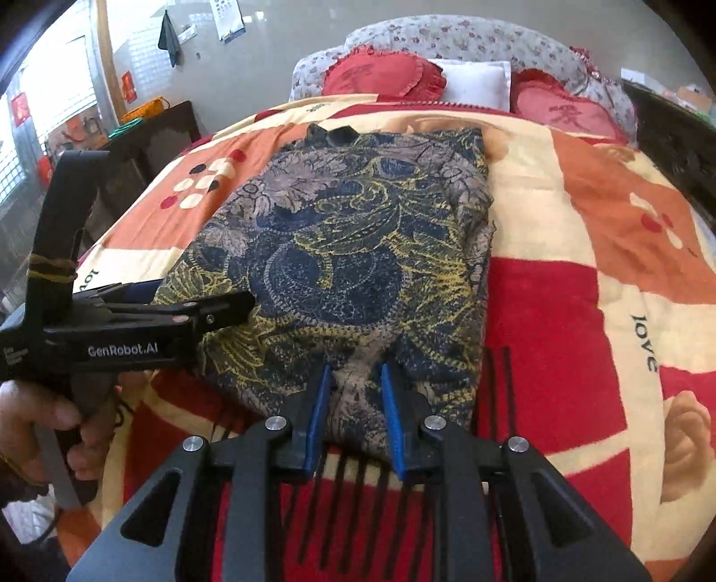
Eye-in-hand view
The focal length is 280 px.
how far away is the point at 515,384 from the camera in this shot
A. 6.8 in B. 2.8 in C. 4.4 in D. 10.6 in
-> C. 4.4 in
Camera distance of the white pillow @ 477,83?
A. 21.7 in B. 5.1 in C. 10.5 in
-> A. 21.7 in
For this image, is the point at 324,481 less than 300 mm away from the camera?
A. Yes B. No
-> A. Yes
